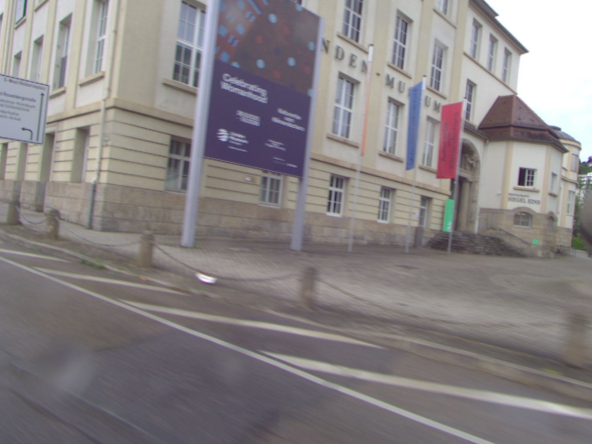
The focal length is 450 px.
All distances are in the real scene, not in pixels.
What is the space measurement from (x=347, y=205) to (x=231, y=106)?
34.5 ft

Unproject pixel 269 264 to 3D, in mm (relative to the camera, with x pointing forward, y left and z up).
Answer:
(11686, 669, -1064)

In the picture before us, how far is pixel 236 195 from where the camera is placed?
17.8 meters

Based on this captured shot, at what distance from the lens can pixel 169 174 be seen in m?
16.6

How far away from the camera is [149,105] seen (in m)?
15.2

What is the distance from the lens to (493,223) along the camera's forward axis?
108ft

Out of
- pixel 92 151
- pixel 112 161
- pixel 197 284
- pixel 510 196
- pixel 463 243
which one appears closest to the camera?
pixel 197 284

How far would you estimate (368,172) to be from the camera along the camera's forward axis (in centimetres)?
2340

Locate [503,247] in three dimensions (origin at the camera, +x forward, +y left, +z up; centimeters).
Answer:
(3009, -1438, -172)

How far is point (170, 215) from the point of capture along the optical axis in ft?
52.3

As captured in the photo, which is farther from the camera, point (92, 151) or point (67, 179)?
point (67, 179)

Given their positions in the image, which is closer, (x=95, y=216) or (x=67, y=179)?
(x=95, y=216)

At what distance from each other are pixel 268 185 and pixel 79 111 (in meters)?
7.58

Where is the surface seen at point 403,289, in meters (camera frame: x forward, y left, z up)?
(9.85, -2.40, -1.45)

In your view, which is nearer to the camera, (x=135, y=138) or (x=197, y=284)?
(x=197, y=284)

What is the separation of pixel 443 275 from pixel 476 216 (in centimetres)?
2230

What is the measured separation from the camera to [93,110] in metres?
15.7

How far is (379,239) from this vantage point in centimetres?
2434

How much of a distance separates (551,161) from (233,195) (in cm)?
2643

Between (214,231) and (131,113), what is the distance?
4939 millimetres

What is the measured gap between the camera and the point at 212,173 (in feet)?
55.9

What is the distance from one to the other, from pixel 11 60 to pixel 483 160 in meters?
31.8

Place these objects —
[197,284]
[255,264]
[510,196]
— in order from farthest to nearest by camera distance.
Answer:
[510,196] > [255,264] > [197,284]
